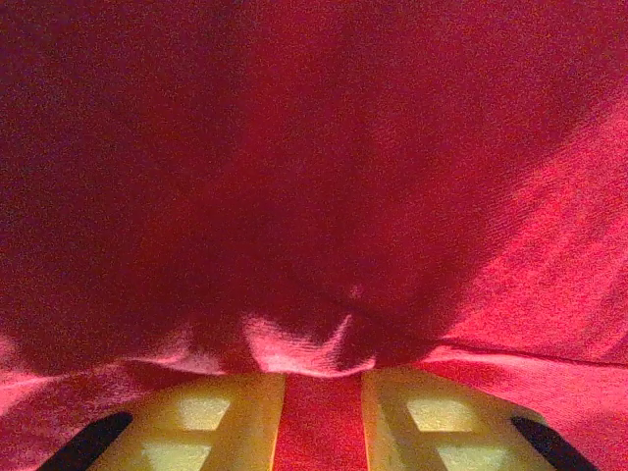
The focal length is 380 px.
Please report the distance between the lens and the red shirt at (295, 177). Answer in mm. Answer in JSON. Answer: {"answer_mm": 62}
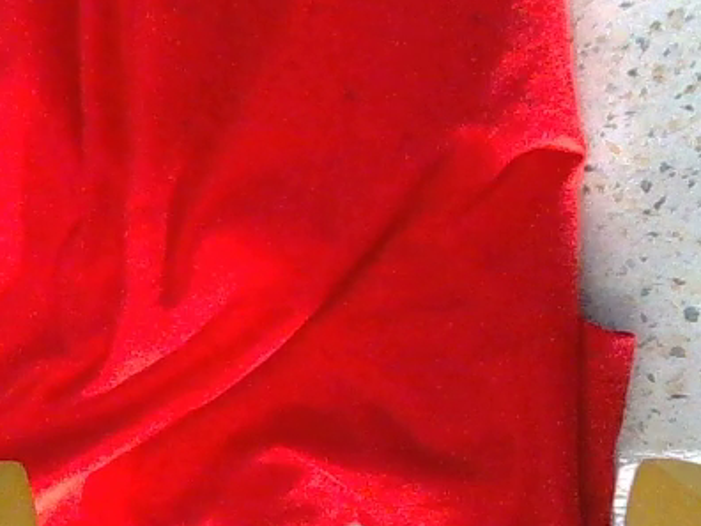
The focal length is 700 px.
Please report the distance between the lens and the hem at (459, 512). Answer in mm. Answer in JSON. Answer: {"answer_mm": 203}
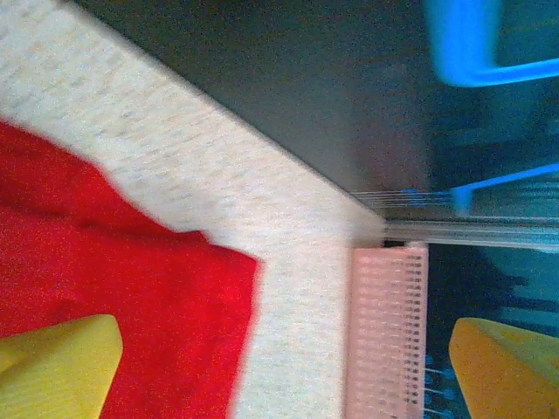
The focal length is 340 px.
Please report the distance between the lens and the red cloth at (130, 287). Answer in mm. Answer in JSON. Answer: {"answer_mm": 147}
